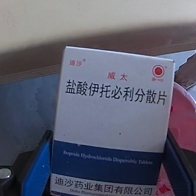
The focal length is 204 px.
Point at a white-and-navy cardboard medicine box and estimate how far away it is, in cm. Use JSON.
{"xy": [112, 122], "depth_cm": 10.3}
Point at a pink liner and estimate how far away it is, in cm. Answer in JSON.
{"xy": [188, 116], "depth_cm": 39.0}
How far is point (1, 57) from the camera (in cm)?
17.1
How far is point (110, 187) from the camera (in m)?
0.101
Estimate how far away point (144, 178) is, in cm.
10.1
